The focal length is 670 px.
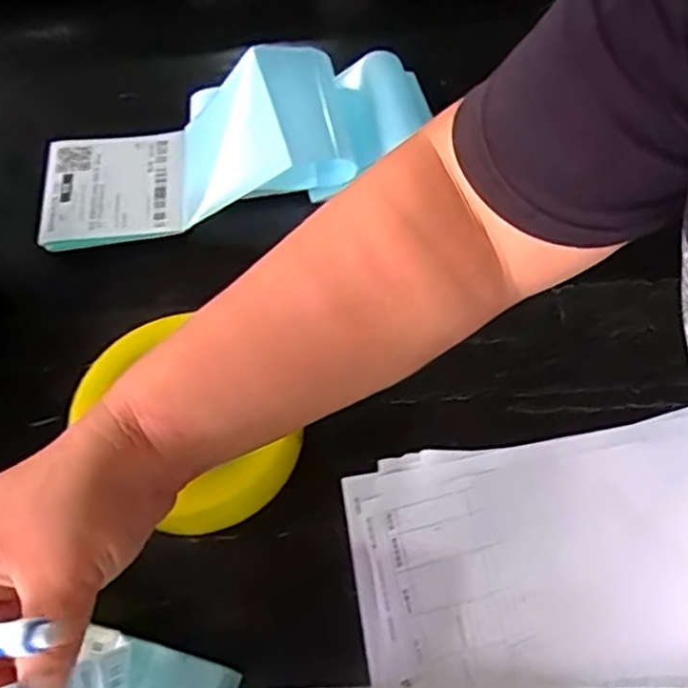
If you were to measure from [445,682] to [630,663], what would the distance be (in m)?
0.10

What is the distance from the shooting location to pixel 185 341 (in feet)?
1.06

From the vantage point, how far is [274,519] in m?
0.41

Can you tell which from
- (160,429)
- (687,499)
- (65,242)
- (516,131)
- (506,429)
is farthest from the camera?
(65,242)

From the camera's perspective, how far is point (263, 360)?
12.32 inches

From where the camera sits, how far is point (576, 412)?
1.383 feet

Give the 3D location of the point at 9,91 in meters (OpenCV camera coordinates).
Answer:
(-0.268, -0.205, 0.585)

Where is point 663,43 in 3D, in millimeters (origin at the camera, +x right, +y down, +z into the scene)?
(105, -98, 209)

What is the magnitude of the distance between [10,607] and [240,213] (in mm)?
300

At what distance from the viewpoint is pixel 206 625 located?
37.9 centimetres

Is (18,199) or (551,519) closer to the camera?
(551,519)

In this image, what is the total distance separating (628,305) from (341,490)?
237 millimetres

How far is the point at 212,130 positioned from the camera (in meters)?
0.53

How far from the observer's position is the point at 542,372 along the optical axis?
438 millimetres

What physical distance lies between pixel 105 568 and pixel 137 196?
31.8 centimetres

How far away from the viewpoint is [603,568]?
1.198ft

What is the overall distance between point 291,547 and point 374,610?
0.06 meters

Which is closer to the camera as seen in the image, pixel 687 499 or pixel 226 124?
pixel 687 499

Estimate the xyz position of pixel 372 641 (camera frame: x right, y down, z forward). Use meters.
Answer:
(0.017, 0.165, 0.369)

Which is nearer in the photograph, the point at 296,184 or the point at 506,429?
the point at 506,429

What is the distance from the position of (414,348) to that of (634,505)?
16.9 cm

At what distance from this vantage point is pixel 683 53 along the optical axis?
205 mm

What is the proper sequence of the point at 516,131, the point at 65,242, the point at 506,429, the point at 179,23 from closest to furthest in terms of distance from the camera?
1. the point at 516,131
2. the point at 506,429
3. the point at 65,242
4. the point at 179,23
